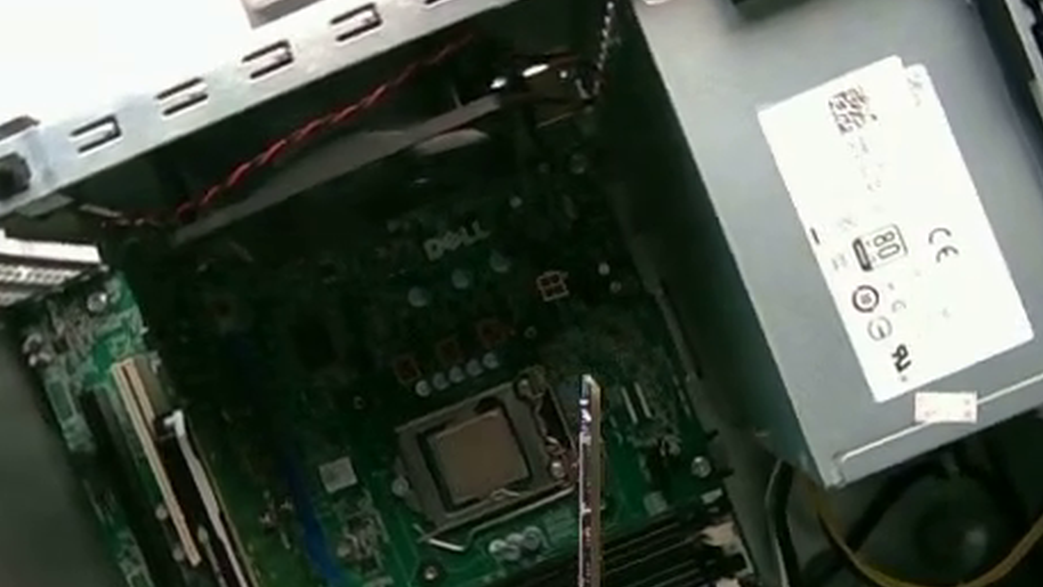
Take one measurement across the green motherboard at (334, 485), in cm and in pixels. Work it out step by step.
Actual span: about 24.7 cm
Opposite edges: (115, 557), (686, 372)
Apparent span = sqrt((686 - 115)^2 + (557 - 372)^2) = 600 px
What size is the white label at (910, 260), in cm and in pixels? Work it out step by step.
Actual span: about 7.7 cm
Opposite edges: (837, 81), (955, 370)
Apparent span = sqrt((955 - 837)^2 + (370 - 81)^2) = 312 px
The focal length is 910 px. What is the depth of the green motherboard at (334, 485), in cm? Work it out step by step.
Distance from the camera = focal length * actual span / apparent span = 910 * 24.7 / 600 = 37.5 cm
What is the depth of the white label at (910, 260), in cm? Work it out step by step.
Distance from the camera = focal length * actual span / apparent span = 910 * 7.7 / 312 = 22.5 cm
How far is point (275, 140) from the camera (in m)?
0.22
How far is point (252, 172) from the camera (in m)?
0.22
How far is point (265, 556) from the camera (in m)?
0.31
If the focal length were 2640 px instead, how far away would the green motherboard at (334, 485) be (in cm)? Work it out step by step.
Distance from the camera = focal length * actual span / apparent span = 2640 * 24.7 / 600 = 108.7 cm
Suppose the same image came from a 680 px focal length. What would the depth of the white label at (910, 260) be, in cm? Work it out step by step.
Distance from the camera = focal length * actual span / apparent span = 680 * 7.7 / 312 = 16.8 cm
